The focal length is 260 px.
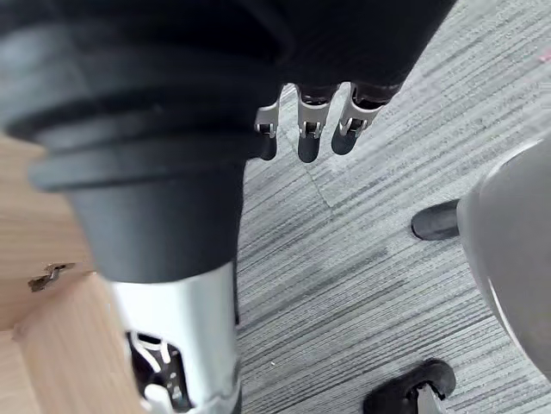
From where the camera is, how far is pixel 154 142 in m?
0.04

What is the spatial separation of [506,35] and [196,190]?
718mm

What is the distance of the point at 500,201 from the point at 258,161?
1.672 feet

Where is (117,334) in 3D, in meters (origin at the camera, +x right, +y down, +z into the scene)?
(-0.348, 0.268, 0.592)

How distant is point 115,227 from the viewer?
45 mm

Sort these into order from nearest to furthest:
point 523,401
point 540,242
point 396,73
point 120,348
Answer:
point 396,73, point 540,242, point 523,401, point 120,348

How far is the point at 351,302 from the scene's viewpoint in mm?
540

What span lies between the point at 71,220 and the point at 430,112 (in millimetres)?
723

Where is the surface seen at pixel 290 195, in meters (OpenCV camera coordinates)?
(0.050, -0.051, 0.596)

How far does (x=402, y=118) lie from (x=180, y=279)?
598 millimetres

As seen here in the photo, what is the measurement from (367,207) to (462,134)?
22.3 cm

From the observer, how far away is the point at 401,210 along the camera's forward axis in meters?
0.52

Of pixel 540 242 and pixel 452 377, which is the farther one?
pixel 452 377

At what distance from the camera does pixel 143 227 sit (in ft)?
0.15

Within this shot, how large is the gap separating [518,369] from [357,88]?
0.62 metres

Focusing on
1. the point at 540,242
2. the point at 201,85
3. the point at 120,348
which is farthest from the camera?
the point at 120,348

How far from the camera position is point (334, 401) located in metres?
0.54

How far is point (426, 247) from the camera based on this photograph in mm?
505

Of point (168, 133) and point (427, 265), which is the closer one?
point (168, 133)

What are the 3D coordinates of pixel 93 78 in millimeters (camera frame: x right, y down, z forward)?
(-25, -20, 36)

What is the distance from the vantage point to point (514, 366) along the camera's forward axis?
1.460 ft

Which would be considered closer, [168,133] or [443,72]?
[168,133]

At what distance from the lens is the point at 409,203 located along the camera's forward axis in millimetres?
520
